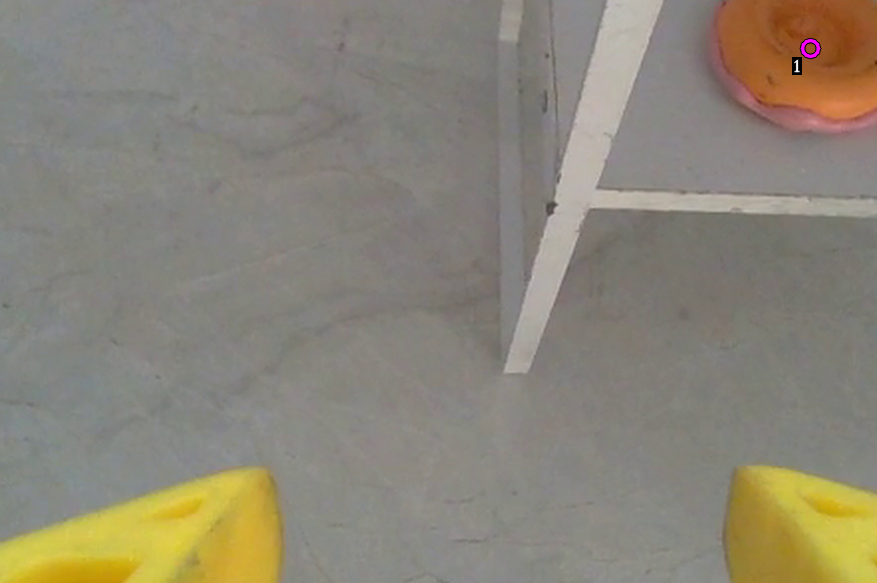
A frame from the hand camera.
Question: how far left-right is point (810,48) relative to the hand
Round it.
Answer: 9 cm to the right

